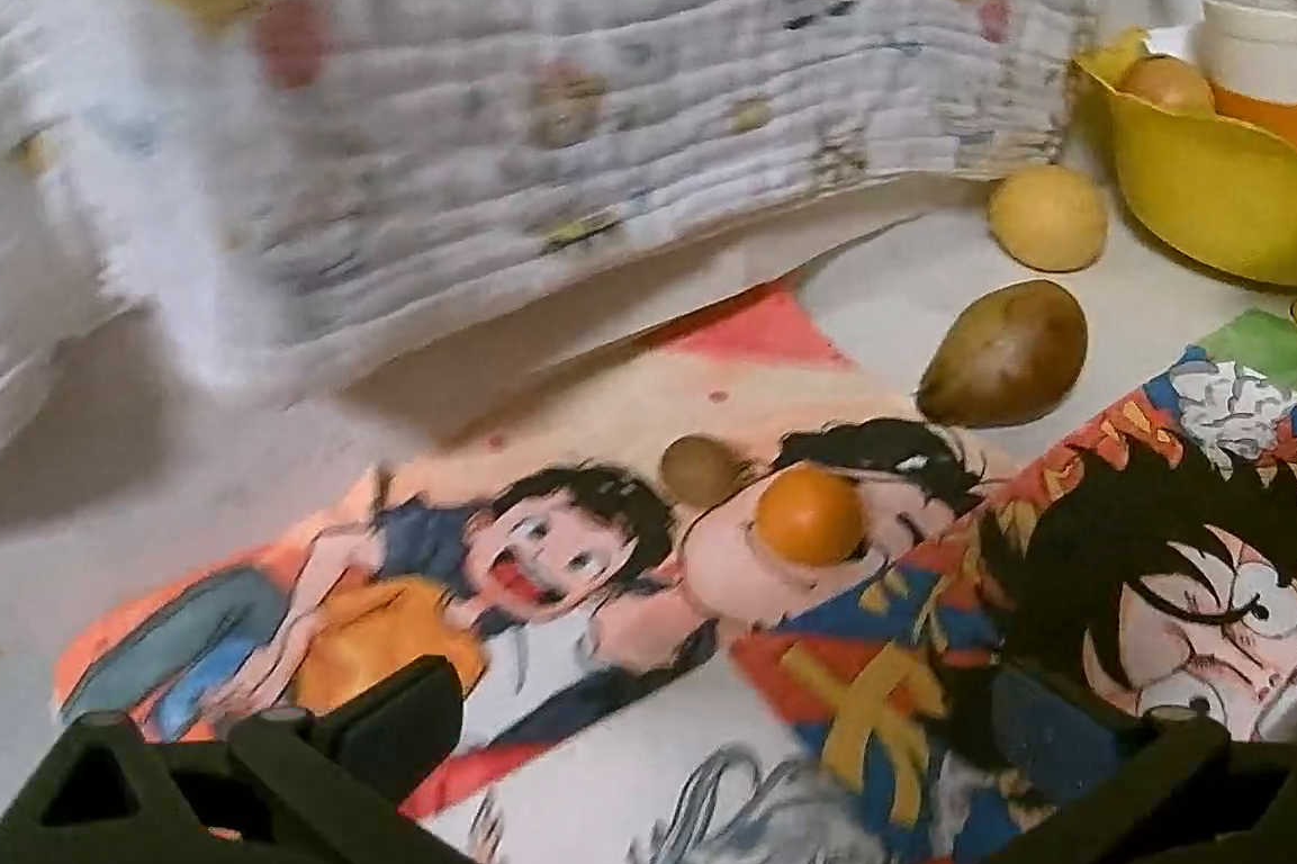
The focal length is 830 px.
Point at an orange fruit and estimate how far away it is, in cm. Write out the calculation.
Location: (809, 515)
Opposite edges: (756, 508), (866, 524)
Span in pixels = √((866 − 756)² + (524 − 508)²) = 111 px
True span ≈ 3.7 cm
Distance = focal length × true span / span in pixels = 830 × 3.7 / 111 = 27.7 cm
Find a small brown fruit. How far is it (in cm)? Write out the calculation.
Location: (699, 470)
Opposite edges: (667, 493), (734, 447)
Span in pixels = √((734 − 667)² + (493 − 447)²) = 81 px
True span ≈ 3.0 cm
Distance = focal length × true span / span in pixels = 830 × 3.0 / 81 = 30.7 cm
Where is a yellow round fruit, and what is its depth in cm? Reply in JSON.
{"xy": [1045, 217], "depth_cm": 38.7}
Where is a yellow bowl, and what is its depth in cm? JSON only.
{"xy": [1236, 189], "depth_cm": 32.9}
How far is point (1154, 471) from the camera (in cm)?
28.4
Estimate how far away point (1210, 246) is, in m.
0.367
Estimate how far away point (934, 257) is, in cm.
42.1
